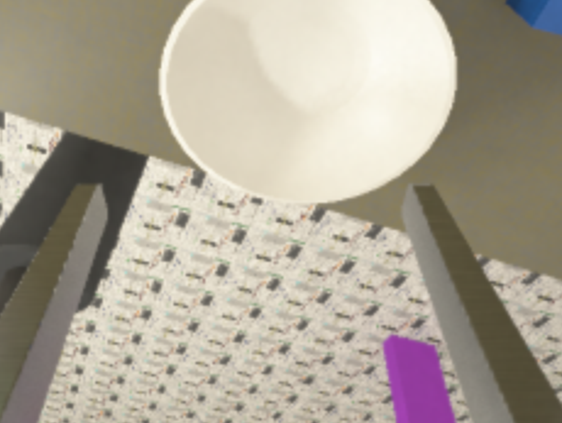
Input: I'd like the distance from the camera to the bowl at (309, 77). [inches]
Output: Approx. 9 in.
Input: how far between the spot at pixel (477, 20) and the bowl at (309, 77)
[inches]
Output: Approx. 3 in.
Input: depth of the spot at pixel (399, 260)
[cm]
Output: Approx. 148 cm.
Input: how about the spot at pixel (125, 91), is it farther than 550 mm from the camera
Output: Nope.
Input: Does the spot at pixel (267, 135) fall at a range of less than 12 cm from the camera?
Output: Nope.
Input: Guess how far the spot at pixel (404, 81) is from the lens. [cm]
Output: Approx. 22 cm.
